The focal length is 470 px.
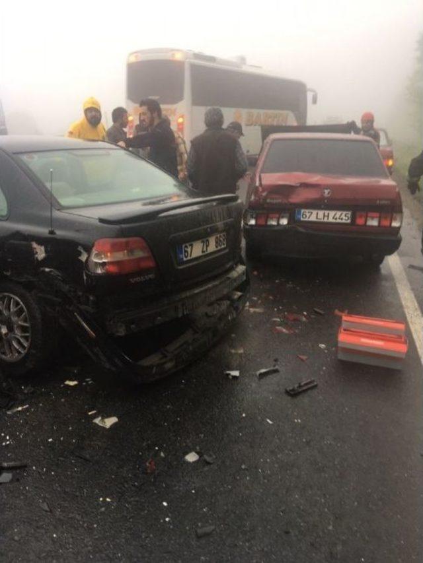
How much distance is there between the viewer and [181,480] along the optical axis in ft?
8.02

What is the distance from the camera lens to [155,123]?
6.42 m

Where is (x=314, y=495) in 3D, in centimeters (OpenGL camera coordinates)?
(52, -107, -234)

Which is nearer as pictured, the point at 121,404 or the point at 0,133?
the point at 121,404

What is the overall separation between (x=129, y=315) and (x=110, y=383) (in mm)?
770

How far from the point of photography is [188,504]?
2285mm

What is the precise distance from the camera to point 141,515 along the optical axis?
222cm

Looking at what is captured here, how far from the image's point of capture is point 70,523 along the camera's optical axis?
7.09 feet

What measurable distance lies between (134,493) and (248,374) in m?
1.37

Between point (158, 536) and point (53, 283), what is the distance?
63.6 inches

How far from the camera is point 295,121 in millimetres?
21188

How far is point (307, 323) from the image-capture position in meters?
4.41

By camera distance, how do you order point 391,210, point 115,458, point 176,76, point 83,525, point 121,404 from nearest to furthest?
point 83,525 < point 115,458 < point 121,404 < point 391,210 < point 176,76

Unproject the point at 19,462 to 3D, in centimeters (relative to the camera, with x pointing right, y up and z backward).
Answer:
(-105, -99, -255)

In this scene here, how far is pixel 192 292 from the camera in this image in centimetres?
323

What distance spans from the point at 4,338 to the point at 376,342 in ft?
9.12

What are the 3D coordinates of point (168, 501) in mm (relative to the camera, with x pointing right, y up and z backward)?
(-213, -1089, -2299)

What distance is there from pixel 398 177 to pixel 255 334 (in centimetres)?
1576

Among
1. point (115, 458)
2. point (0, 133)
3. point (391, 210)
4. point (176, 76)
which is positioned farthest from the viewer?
point (0, 133)

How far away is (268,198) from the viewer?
17.1 ft

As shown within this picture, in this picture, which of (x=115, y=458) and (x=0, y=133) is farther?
(x=0, y=133)

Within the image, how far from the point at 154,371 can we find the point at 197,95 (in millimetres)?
13440

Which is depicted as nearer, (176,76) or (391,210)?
(391,210)
